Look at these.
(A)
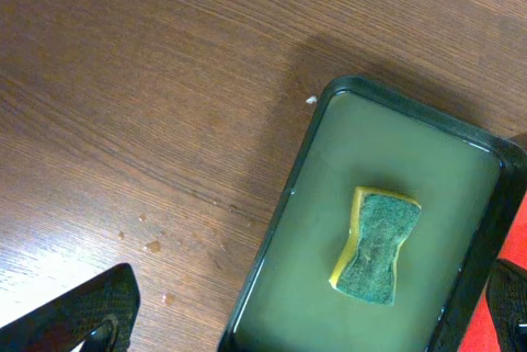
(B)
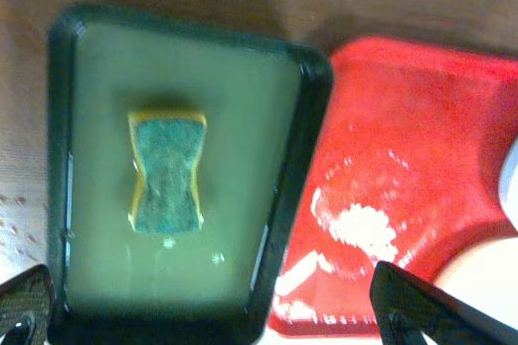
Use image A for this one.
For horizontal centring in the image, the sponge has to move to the left.
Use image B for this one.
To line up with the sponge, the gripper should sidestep left.
